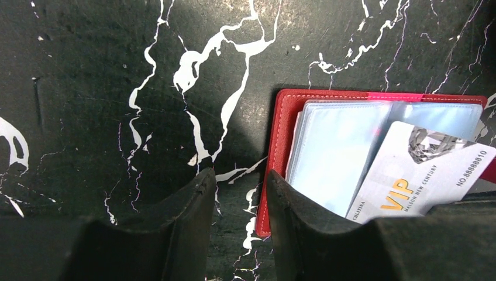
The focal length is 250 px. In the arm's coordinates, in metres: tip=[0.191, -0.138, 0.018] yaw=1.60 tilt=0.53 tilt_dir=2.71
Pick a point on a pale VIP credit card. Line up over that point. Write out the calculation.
Pale VIP credit card: at (429, 164)
Where the gripper would land: (237, 169)
Error right in the image ≈ 0.112 m
Error up in the image ≈ 0.005 m
Image right, in the arm's axes = (cos(yaw), sin(yaw)) = (cos(1.60), sin(1.60)) = (-0.029, 1.000)
Image up, in the arm's axes = (-sin(yaw), cos(yaw)) = (-1.000, -0.029)
Move = error right × image right + error up × image up = 0.112 × (-0.029, 1.000) + 0.005 × (-1.000, -0.029) = (-0.008, 0.112) m
New position = tip + move = (0.191, -0.138) + (-0.008, 0.112) = (0.183, -0.026) m
Distance to move = √((-0.008)² + 0.112²) = 0.112 m
Already lined up (within 0.02 m)? 0.112 ≥ 0.02, so no
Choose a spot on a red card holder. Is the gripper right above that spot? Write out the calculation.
Red card holder: at (292, 99)
Where the gripper would land: (237, 169)
Error right in the image ≈ 0.030 m
Error up in the image ≈ 0.042 m
Image right, in the arm's axes = (cos(yaw), sin(yaw)) = (cos(1.60), sin(1.60)) = (-0.029, 1.000)
Image up, in the arm's axes = (-sin(yaw), cos(yaw)) = (-1.000, -0.029)
Move = error right × image right + error up × image up = 0.030 × (-0.029, 1.000) + 0.042 × (-1.000, -0.029) = (-0.043, 0.029) m
New position = tip + move = (0.191, -0.138) + (-0.043, 0.029) = (0.148, -0.109) m
Distance to move = √((-0.043)² + 0.029²) = 0.052 m
Lined up (within 0.02 m)? 0.052 ≥ 0.02, so no
